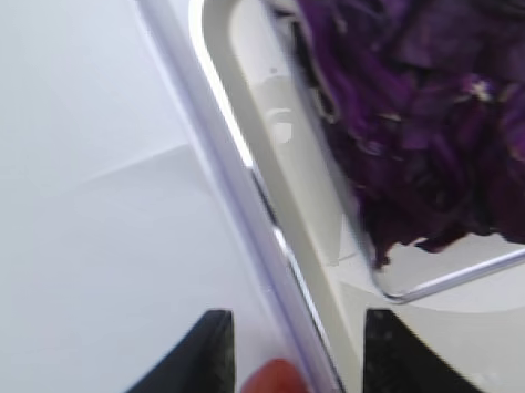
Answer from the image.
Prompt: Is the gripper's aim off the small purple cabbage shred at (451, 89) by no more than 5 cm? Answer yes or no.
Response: no

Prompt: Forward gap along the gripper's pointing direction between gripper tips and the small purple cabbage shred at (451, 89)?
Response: around 0.106 m

